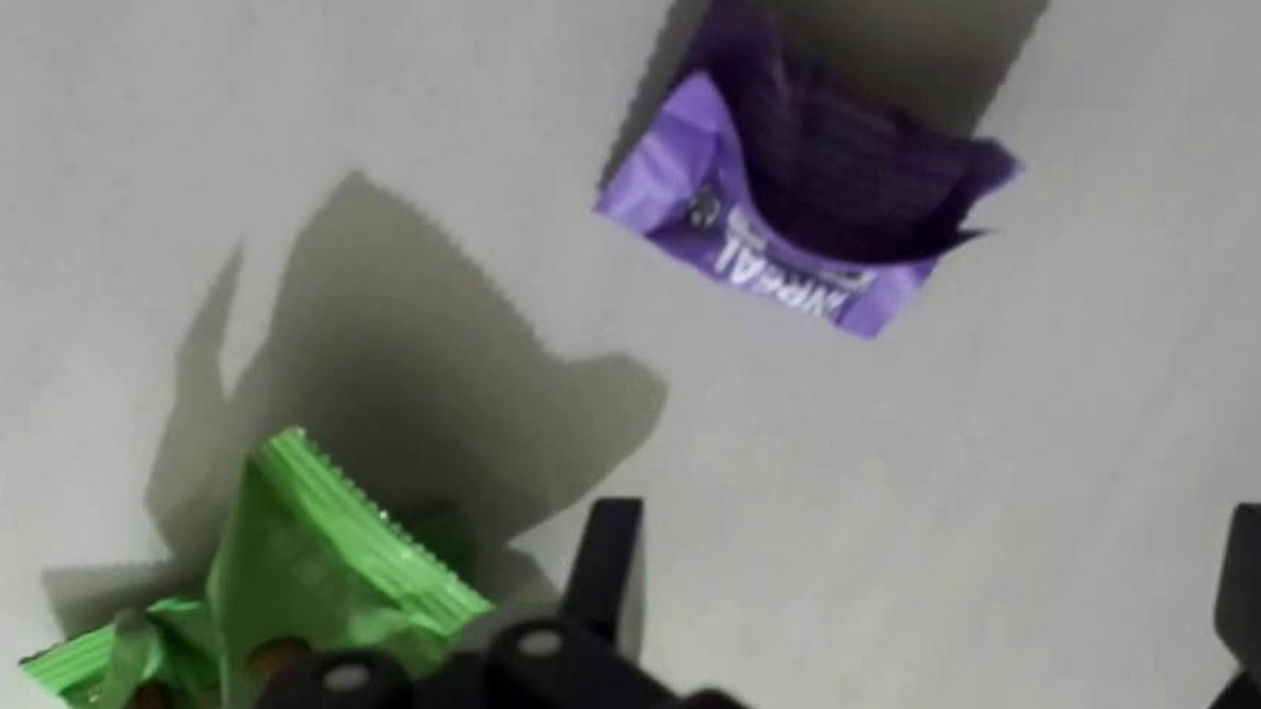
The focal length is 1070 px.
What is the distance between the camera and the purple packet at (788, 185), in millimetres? 187mm
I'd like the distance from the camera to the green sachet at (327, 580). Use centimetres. 19.6cm
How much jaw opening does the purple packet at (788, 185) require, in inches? 1.5in
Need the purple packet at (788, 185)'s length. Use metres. 0.056m
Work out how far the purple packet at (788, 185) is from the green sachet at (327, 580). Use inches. 4.3in
